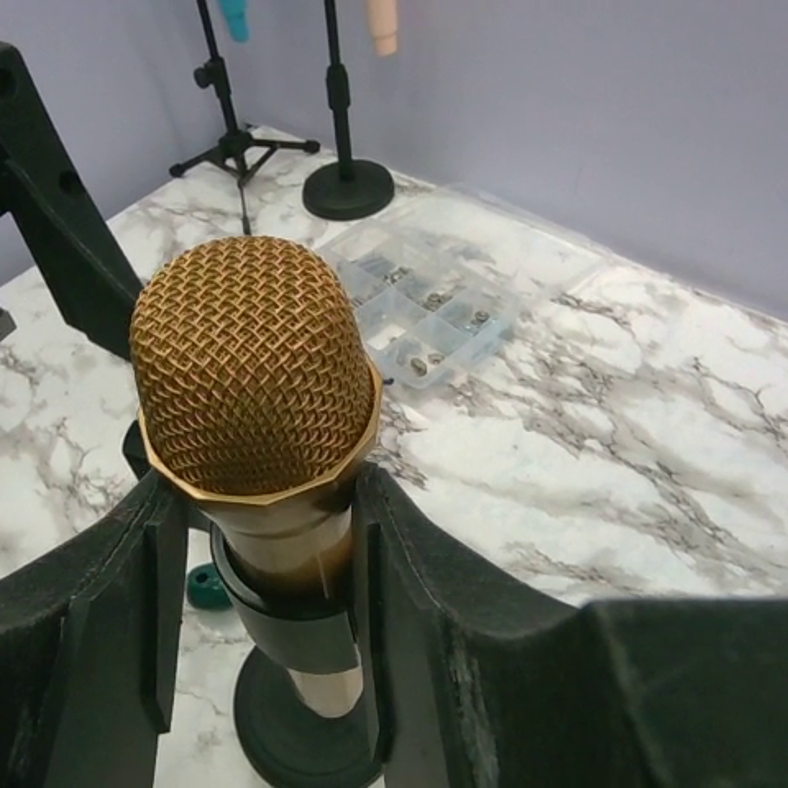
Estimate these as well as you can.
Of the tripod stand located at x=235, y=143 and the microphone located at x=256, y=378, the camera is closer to the microphone.
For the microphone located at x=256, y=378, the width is 45 mm.
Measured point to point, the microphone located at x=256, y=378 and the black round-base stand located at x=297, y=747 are 357 mm apart.
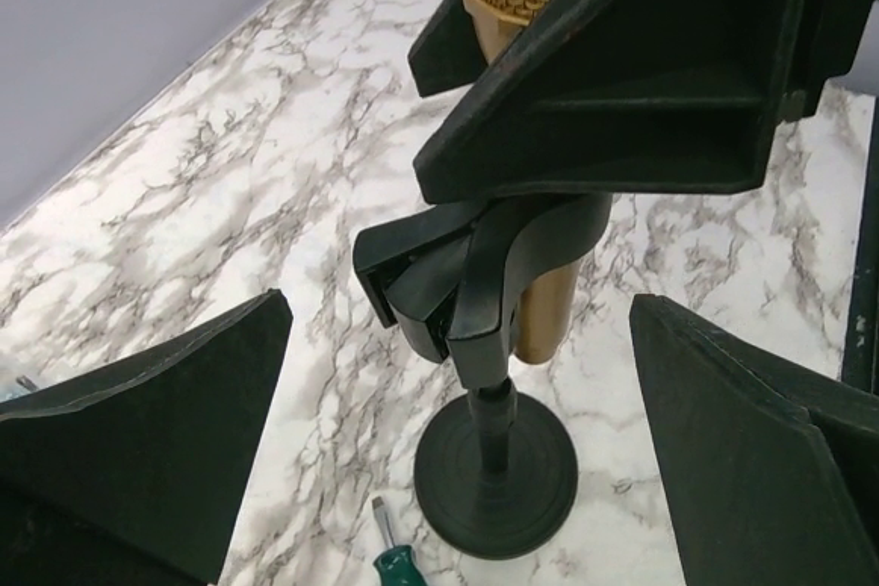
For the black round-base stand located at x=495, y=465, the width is 109 mm.
